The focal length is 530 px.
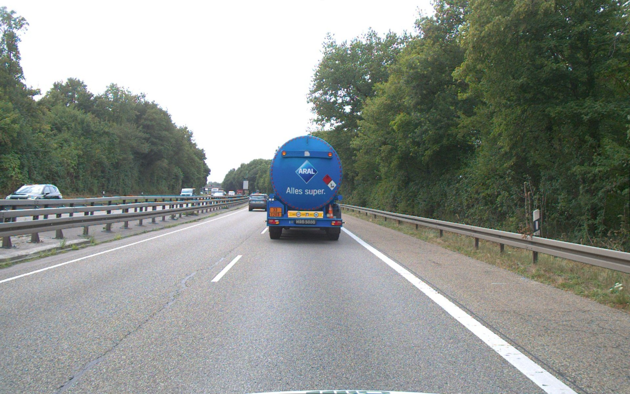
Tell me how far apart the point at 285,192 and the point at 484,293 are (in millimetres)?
9198

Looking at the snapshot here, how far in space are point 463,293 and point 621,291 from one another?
2271 mm

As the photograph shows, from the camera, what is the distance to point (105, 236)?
18.5m

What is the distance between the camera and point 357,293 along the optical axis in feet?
27.1

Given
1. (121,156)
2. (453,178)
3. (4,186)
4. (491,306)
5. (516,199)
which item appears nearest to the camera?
(491,306)

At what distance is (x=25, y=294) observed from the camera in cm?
788

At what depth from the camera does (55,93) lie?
262 feet

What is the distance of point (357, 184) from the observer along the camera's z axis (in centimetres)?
6859

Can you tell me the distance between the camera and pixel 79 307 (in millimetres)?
7017

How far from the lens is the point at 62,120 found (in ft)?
221

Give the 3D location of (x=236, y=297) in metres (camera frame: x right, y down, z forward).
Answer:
(-1.22, 1.45, 7.78)

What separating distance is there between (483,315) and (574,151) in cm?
1119

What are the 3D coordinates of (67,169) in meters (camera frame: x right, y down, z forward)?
(-26.18, -2.42, 54.82)

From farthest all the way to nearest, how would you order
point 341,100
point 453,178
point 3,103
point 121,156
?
point 121,156 > point 341,100 > point 3,103 > point 453,178

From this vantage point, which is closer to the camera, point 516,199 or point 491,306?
point 491,306

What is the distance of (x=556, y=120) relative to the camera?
17.1 meters

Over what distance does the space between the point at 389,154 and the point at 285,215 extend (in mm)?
17844

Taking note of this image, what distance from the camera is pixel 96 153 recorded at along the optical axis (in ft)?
207

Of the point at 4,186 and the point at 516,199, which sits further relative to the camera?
the point at 4,186

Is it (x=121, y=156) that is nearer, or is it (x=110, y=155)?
(x=110, y=155)

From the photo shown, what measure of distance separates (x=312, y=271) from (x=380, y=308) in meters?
3.81

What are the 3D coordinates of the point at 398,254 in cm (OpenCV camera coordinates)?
(215, 158, 1458)

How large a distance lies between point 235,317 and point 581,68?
47.7ft
